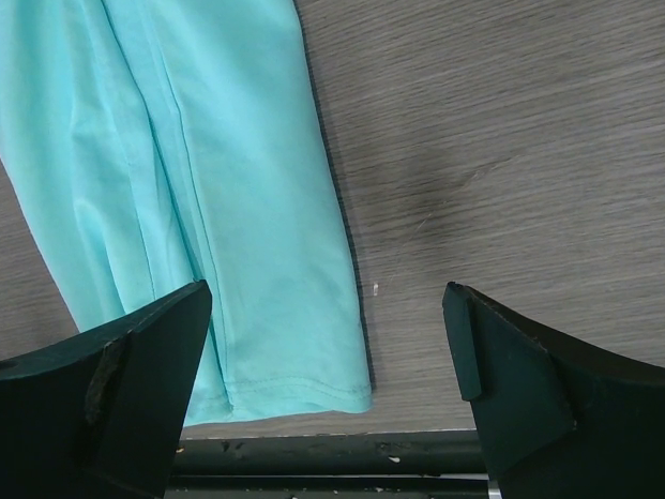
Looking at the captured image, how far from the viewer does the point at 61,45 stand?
0.821 feet

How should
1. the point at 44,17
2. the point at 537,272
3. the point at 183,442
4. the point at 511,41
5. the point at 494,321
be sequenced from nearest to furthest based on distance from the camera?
1. the point at 494,321
2. the point at 511,41
3. the point at 537,272
4. the point at 44,17
5. the point at 183,442

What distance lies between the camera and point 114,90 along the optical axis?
24.6cm

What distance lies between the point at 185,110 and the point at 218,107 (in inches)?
0.82

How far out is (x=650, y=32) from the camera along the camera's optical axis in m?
0.18

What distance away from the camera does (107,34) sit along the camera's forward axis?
24.1 cm

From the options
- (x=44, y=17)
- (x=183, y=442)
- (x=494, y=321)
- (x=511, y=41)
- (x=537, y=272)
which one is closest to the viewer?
(x=494, y=321)

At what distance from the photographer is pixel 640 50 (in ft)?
0.60

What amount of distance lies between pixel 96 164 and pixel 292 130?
129mm

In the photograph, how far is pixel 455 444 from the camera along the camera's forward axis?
0.27 metres

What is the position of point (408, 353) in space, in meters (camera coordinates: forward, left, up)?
(0.248, -0.045, -0.062)

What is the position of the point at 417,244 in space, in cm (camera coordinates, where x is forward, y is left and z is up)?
(23.1, -4.7, 0.3)

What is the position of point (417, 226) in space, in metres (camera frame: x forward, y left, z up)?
(0.229, -0.046, 0.013)

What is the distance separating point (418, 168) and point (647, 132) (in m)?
0.11

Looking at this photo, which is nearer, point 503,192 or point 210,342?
point 503,192

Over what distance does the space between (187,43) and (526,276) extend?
223 millimetres

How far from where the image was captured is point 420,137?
0.713ft

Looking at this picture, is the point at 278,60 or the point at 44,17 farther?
the point at 44,17

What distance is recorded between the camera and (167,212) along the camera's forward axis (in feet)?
0.84

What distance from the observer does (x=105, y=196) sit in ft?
0.85

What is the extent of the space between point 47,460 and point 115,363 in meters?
0.02

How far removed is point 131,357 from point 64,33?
0.24 meters

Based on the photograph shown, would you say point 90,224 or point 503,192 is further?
point 90,224
